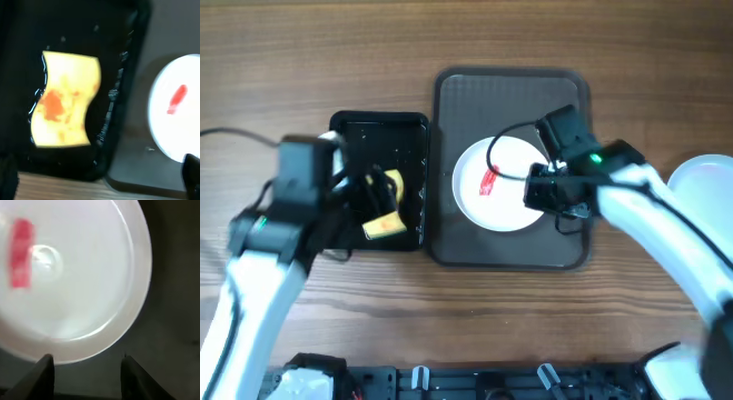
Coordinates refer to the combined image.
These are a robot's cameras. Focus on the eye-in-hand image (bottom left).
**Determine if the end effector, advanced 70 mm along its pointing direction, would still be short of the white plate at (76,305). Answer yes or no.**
yes

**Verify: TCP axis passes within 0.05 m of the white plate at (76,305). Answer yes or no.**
yes

